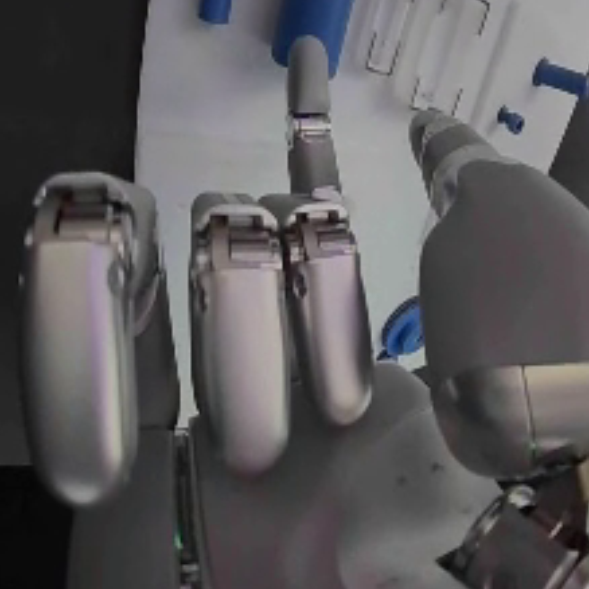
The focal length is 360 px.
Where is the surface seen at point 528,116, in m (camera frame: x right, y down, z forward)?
(0.197, -0.112, 0.244)

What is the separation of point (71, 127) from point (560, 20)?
1.161ft

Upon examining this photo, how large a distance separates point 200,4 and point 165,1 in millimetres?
18

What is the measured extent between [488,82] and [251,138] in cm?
17.2

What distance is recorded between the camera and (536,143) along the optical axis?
0.270 m

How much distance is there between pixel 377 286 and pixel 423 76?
0.146 metres

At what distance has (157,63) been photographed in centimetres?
15.1

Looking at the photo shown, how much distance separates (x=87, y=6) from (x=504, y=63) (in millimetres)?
265

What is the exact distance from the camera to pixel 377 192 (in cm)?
24.0

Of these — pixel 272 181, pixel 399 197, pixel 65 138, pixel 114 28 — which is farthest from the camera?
pixel 399 197

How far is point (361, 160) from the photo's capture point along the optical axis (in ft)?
0.720

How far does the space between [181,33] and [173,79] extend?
0.019 m

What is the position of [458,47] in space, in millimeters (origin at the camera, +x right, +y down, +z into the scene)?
(105, -125, 190)

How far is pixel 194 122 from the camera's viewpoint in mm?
174

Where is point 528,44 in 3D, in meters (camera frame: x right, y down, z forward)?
(0.175, -0.144, 0.202)

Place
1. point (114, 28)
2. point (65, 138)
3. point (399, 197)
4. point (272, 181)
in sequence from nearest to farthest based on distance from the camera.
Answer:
point (114, 28)
point (65, 138)
point (272, 181)
point (399, 197)

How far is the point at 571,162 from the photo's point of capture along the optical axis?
326 millimetres

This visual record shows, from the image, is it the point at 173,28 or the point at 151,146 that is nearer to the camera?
the point at 173,28

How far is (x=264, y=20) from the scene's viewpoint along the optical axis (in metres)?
0.153

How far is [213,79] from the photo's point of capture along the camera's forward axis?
6.46 inches

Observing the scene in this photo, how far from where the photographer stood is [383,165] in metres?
0.227

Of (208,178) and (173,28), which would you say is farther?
(208,178)
